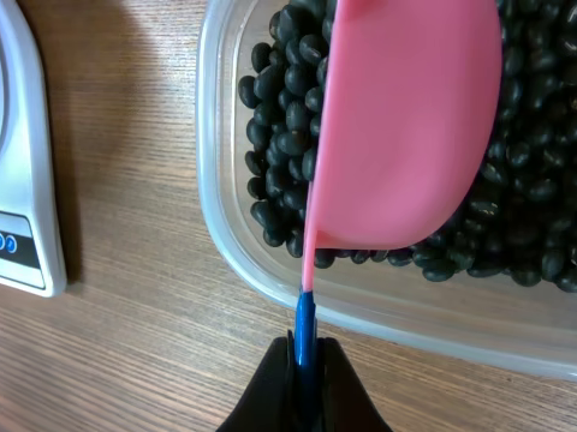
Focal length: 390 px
**Estimate depth: the surface at (215, 354). [millimeters] Reply in plain English.**
Around 243 mm.

**Is the pink scoop at (400, 121) nearer the camera than the surface at (9, 406) is? Return a boolean.**
true

**Who's closer to the camera, the surface at (247, 33) or the surface at (569, 369)? Reply in plain English.**
The surface at (569, 369) is closer.

**distance from camera to the surface at (445, 234) (millimeters)? Reply in plain English.**
Looks like 130 mm.

**From the camera, how far is the surface at (242, 43) (millimeters)? Reply in plain English.**
Depth: 125 mm.

**please estimate depth for the surface at (57, 299)
[millimeters] Reply in plain English.**
About 304 mm.

